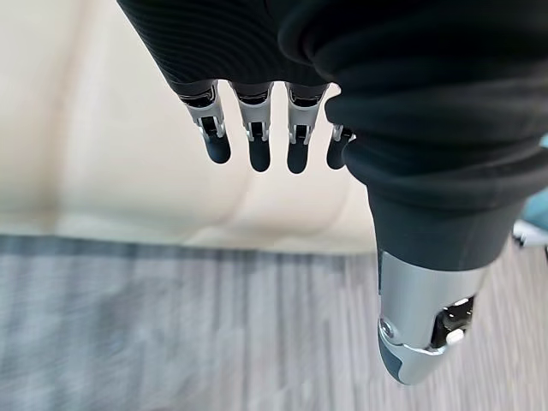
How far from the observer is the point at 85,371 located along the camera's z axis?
18.59 inches

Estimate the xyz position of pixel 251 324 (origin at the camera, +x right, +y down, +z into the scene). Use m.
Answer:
(-0.073, 0.276, 0.705)

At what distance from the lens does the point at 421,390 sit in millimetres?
1219

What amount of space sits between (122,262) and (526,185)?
0.61 meters

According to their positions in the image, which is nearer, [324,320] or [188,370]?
[188,370]

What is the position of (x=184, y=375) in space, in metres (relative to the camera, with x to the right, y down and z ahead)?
(-0.203, 0.333, 0.575)

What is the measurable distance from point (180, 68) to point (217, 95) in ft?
0.15

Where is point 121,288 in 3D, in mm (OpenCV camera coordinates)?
(-311, 133, 528)

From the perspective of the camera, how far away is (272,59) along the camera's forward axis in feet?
0.25

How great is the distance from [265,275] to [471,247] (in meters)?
0.73

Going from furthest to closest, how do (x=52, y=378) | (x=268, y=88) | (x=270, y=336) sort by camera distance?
1. (x=270, y=336)
2. (x=52, y=378)
3. (x=268, y=88)

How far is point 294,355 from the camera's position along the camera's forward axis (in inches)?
30.79

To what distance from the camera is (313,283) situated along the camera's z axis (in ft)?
2.89

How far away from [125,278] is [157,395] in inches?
9.55

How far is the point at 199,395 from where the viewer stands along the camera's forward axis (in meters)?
0.59

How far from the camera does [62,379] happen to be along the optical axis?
45.0 centimetres

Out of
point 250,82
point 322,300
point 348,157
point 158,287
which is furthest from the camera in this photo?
point 322,300

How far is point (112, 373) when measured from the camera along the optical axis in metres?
0.50

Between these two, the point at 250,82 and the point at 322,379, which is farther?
the point at 322,379

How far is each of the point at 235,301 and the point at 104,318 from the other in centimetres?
28.5

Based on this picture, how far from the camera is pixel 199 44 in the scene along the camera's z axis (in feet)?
0.23

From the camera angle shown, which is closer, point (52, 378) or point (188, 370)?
point (52, 378)

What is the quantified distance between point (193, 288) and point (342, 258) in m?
0.58
